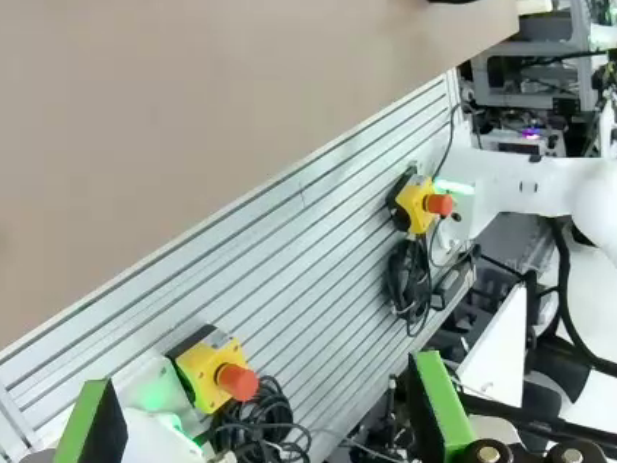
distance the surface at column 493, row 352 to the surface at column 555, row 67: 1.994m.
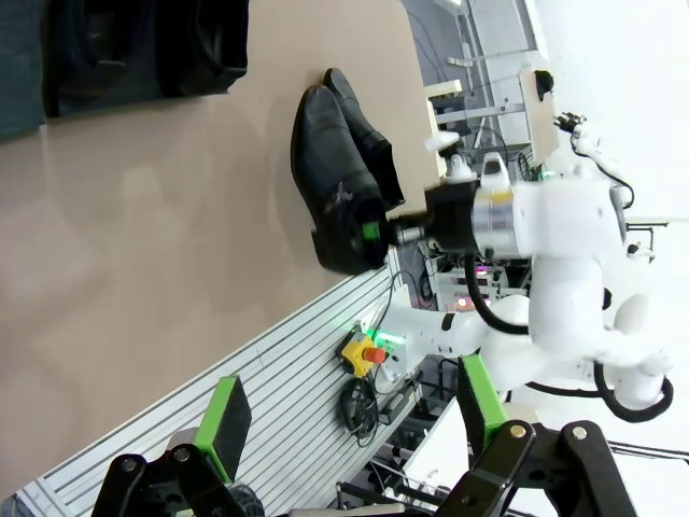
distance the surface at column 148, row 308 to the surface at column 618, row 434: 3.264m.
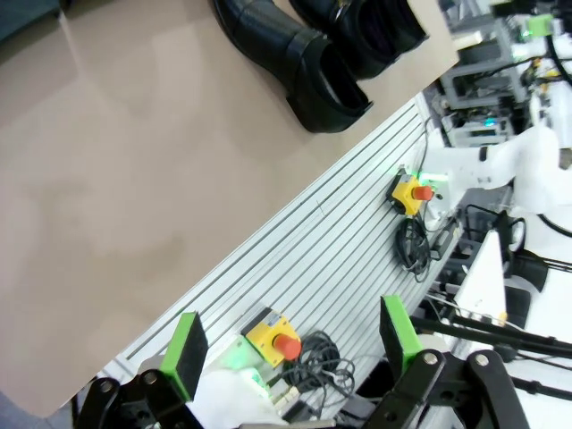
distance the surface at column 148, row 176 to the surface at column 293, row 291: 0.403m.
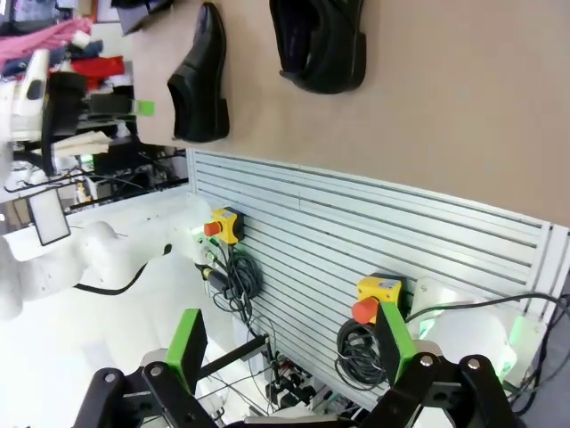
distance the surface at column 483, row 12 to the surface at column 194, row 319: 0.351m.
